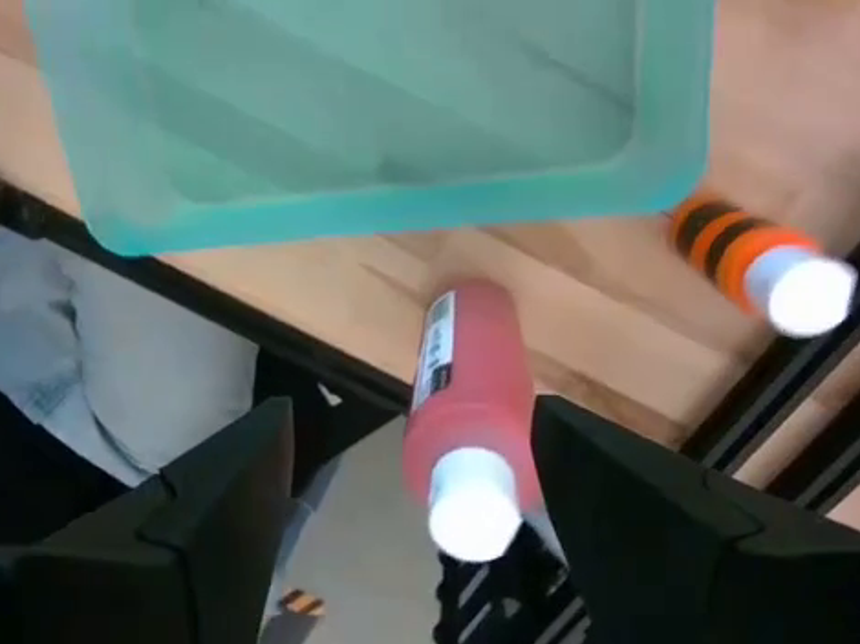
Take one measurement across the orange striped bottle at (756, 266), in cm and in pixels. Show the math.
True span ≈ 3.2 cm
Edges: (734, 304), (780, 227)
Span in the image = √((780 - 734)² + (304 - 227)²) = 90 px
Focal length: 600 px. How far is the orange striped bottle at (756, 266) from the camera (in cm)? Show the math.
Distance = focal length × true span / span in the image = 600 × 3.2 / 90 = 21.3 cm
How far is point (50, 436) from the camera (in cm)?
54.4
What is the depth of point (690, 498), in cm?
6.7
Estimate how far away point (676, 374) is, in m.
0.317
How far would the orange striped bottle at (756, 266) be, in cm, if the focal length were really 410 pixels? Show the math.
Distance = focal length × true span / span in the image = 410 × 3.2 / 90 = 14.6 cm
